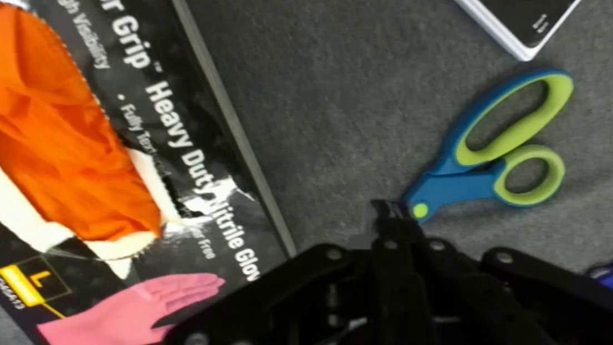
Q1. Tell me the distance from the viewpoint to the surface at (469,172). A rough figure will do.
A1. Approx. 10 in

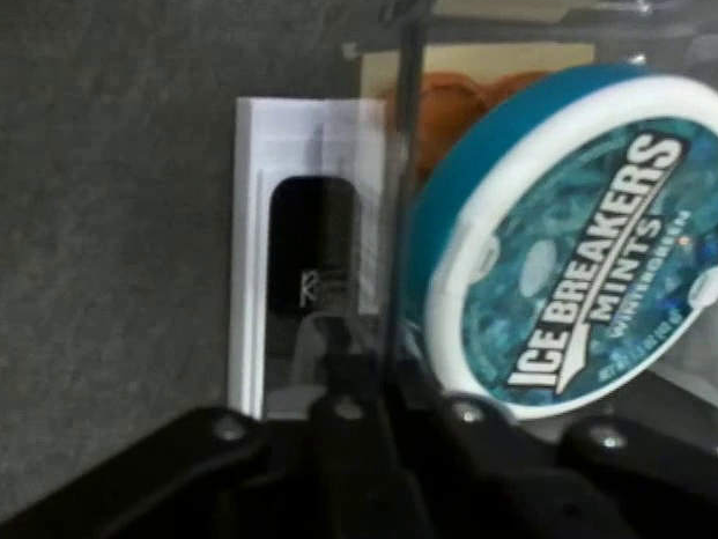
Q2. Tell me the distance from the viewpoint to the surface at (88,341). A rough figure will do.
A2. Approx. 8 in

